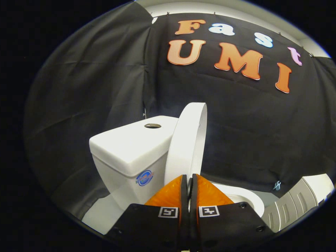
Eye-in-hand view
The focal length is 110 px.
Taking depth into account, what's the distance between pixel column 255, row 110 and pixel column 258, row 142?
0.338 m
Next, the distance between pixel column 136, row 205 and pixel column 210, row 69.
1.046 m
Is the separation between pixel column 255, row 110 and the camera under 1.6 m? Return a boolean.
true
